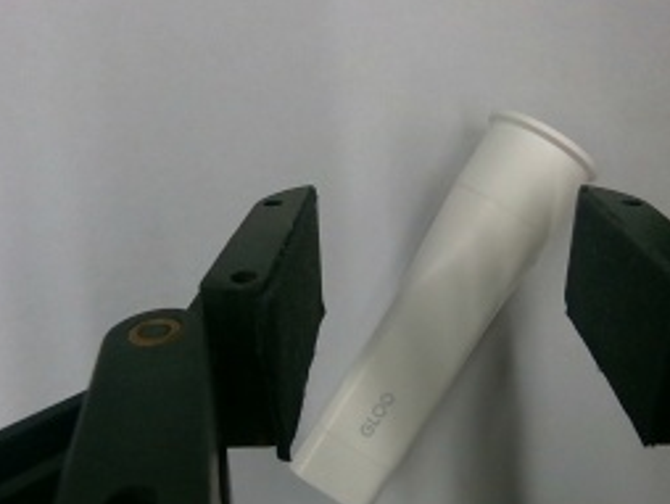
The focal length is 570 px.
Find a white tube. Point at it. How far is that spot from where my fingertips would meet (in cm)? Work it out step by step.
Where the fingertips would meet: pixel (431, 234), depth ≈ 10.8 cm
White tube: pixel (510, 201), depth ≈ 11.9 cm
Forward = object depth − fingertip depth = 11.9 − 10.8 = 1.1 cm
Right of the fingertips ≈ 1.7 cm
Down from the fingertips ≈ -0.7 cm
Distance = √(forward² + right² + down²) = √(1.1² + 1.7² + (-0.7)²) = 2.1 cm
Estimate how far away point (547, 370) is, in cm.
14.1
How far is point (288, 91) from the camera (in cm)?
14.2
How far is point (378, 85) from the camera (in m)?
0.141
